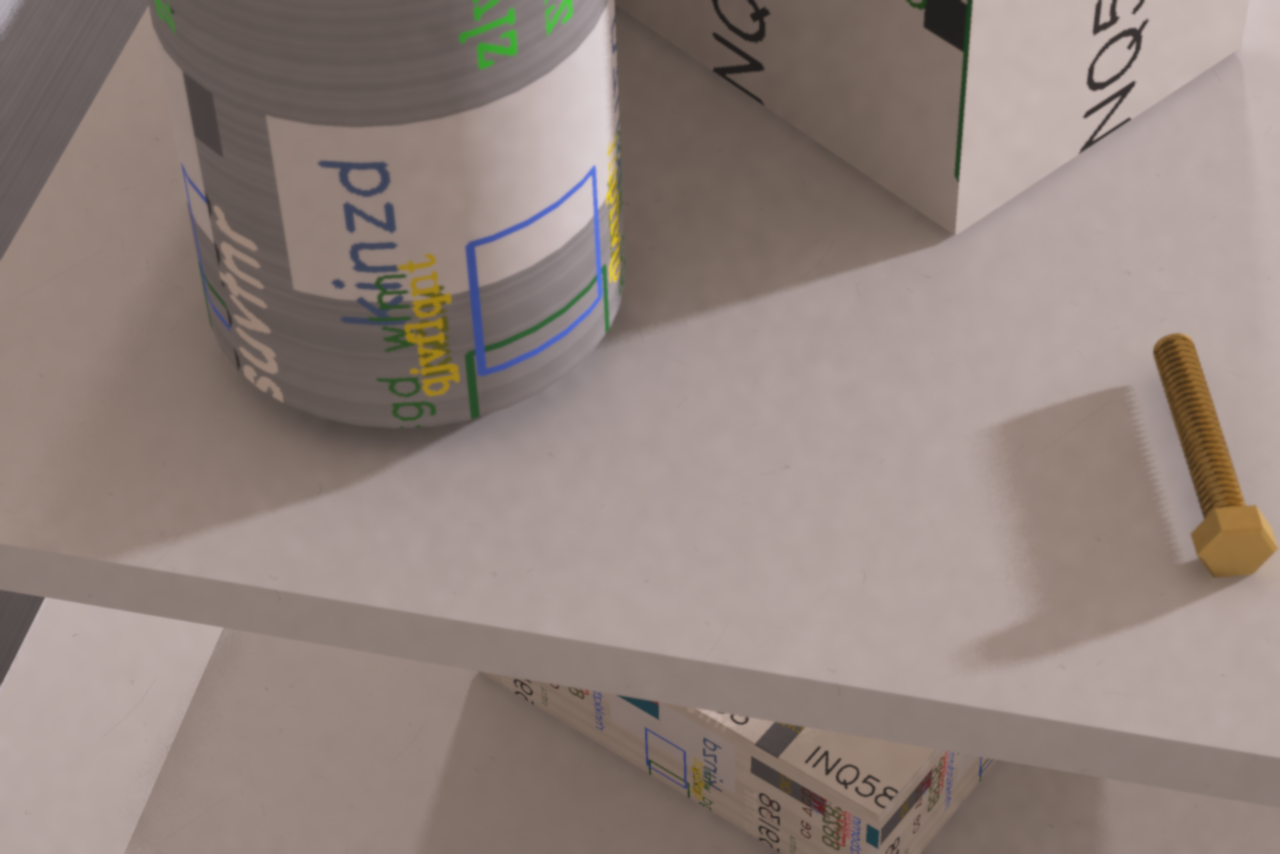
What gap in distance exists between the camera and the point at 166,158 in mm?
429

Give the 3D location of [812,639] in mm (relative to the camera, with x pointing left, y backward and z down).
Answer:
(-22, -358, 28)

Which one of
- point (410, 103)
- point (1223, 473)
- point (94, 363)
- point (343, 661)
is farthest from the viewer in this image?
point (343, 661)

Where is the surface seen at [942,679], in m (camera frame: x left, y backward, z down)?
(-0.039, -0.353, 0.032)

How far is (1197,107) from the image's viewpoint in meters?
0.431

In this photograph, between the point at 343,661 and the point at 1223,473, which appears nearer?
the point at 1223,473

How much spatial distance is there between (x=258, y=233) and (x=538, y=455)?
52 millimetres

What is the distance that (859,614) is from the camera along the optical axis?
361 millimetres

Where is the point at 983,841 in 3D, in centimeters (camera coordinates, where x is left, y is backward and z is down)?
(-6.3, -50.3, 7.6)

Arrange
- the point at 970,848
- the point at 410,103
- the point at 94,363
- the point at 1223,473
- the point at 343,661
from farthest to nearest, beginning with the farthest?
the point at 343,661, the point at 970,848, the point at 94,363, the point at 1223,473, the point at 410,103

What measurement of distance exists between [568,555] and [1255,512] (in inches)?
3.57

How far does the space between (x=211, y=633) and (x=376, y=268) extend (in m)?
0.394

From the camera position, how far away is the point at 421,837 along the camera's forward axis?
0.507 metres

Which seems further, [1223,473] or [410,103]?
[1223,473]

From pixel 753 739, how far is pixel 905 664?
13.3 cm

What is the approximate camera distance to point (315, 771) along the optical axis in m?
0.518

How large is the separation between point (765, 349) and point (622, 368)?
2.1 cm

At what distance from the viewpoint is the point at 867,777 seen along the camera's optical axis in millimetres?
479

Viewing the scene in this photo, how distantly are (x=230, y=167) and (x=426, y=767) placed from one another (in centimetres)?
19.1

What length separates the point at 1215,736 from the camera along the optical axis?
346 millimetres

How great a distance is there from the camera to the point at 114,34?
1.140 meters

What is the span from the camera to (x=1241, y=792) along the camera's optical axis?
35.0 centimetres
